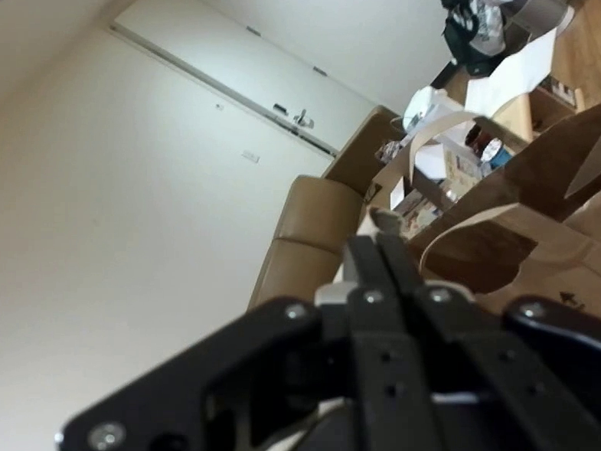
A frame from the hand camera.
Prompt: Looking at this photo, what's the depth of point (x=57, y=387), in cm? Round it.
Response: Estimated at 345 centimetres.

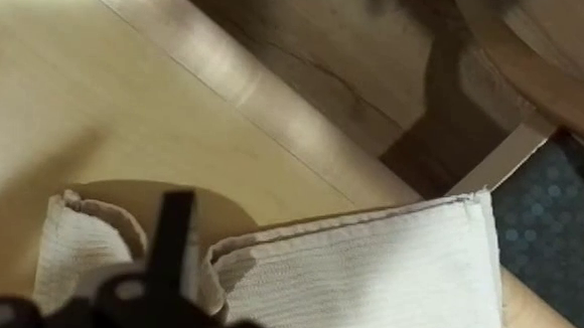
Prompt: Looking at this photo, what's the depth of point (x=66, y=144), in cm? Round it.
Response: Estimated at 43 centimetres.

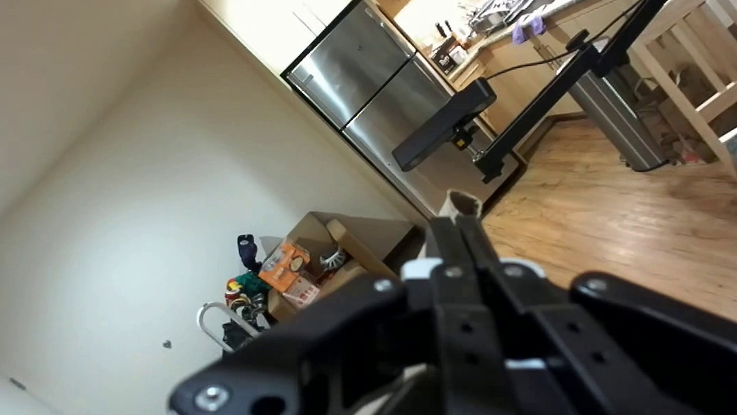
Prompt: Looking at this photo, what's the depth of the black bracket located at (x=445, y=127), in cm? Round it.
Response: Estimated at 72 centimetres.

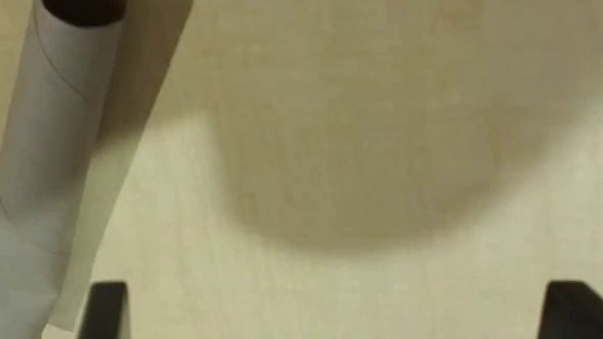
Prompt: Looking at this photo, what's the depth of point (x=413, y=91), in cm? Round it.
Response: Estimated at 35 centimetres.

